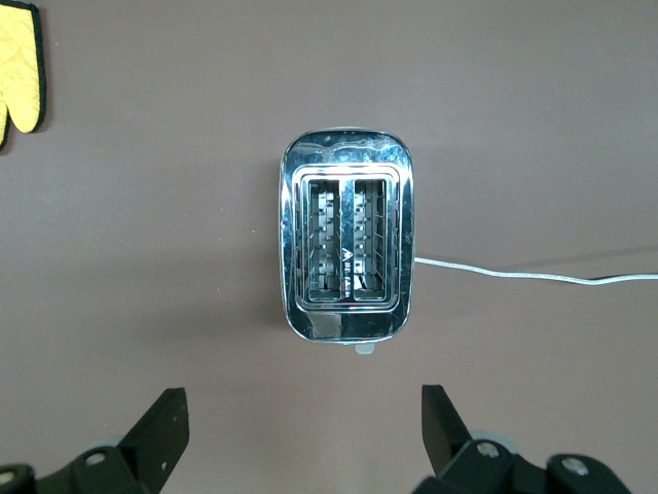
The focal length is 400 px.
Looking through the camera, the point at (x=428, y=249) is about 63.6 cm away.
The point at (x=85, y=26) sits 58.8 cm from the camera.
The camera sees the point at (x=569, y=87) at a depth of 60.6 cm.
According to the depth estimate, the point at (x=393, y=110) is 60.8 cm from the camera.
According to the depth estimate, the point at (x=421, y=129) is 61.2 cm from the camera.
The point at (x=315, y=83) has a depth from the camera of 60.2 cm.
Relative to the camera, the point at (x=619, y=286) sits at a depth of 64.7 cm.
